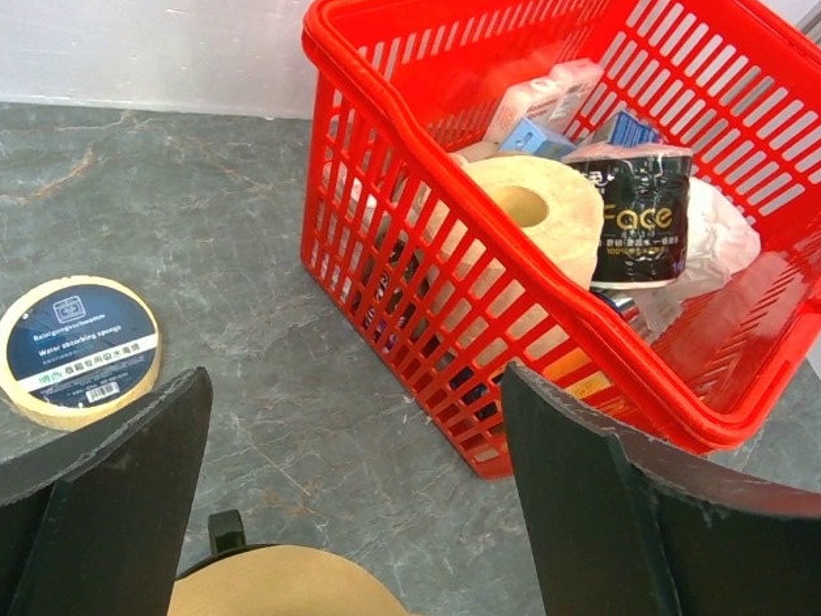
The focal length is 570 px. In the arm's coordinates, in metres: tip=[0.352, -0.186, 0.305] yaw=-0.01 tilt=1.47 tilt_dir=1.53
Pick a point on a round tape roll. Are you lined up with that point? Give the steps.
Round tape roll: at (75, 348)
Where the gripper would land if it went straight down: (244, 568)
Error right in the image: about -0.133 m
Error up in the image: about 0.126 m
Image right, in the arm's axes = (cos(yaw), sin(yaw)) = (cos(-0.01), sin(-0.01)) = (1.000, -0.010)
Image up, in the arm's axes = (-sin(yaw), cos(yaw)) = (0.010, 1.000)
Move = error right * image right + error up * image up = -0.133 * (1.000, -0.010) + 0.126 * (0.010, 1.000) = (-0.132, 0.127) m
Goal = tip + move = (0.352, -0.186) + (-0.132, 0.127) = (0.220, -0.059) m
Distance to move = sqrt((-0.132)^2 + 0.127^2) = 0.183 m
Lined up (within 0.02 m)? 0.183 >= 0.02, so no
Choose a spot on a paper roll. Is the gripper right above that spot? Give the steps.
Paper roll: at (540, 191)
Where the gripper would land if it went straight down: (244, 568)
Error right in the image: about 0.150 m
Error up in the image: about 0.204 m
Image right, in the arm's axes = (cos(yaw), sin(yaw)) = (cos(-0.01), sin(-0.01)) = (1.000, -0.010)
Image up, in the arm's axes = (-sin(yaw), cos(yaw)) = (0.010, 1.000)
Move = error right * image right + error up * image up = 0.150 * (1.000, -0.010) + 0.204 * (0.010, 1.000) = (0.152, 0.202) m
Goal = tip + move = (0.352, -0.186) + (0.152, 0.202) = (0.504, 0.016) m
Distance to move = sqrt(0.152^2 + 0.202^2) = 0.253 m
Lined up (within 0.02 m)? 0.253 >= 0.02, so no
